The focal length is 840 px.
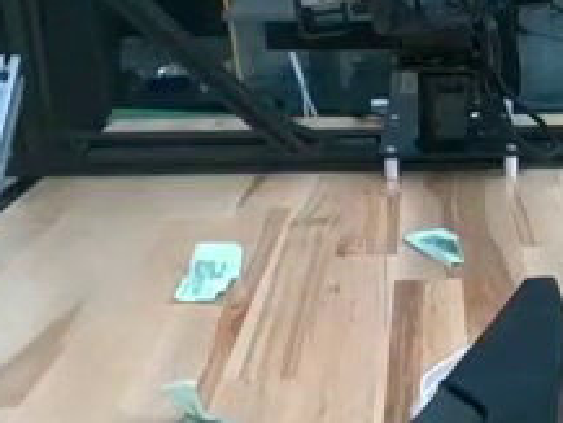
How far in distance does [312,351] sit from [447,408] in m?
0.417

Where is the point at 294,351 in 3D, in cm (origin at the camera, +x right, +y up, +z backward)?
(1.0, -7.8, -48.5)

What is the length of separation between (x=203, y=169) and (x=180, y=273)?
205mm

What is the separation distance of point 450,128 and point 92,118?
33.2 cm

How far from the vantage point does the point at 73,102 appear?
811 mm

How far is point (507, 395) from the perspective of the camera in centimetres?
7.2

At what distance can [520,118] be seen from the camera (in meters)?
0.855

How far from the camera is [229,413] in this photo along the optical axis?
0.434 meters

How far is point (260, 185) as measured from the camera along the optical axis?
29.10 inches

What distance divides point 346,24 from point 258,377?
263 millimetres

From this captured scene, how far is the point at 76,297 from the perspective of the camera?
0.575m

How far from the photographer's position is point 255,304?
54.0cm

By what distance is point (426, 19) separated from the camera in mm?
546

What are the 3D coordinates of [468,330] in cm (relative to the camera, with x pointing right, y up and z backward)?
(10.9, -7.0, -48.5)

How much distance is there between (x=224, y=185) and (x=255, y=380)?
1.006 ft

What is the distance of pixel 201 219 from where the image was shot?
680 mm

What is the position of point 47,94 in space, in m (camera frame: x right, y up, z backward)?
(-0.187, 0.099, -0.770)

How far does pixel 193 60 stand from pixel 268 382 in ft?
1.355
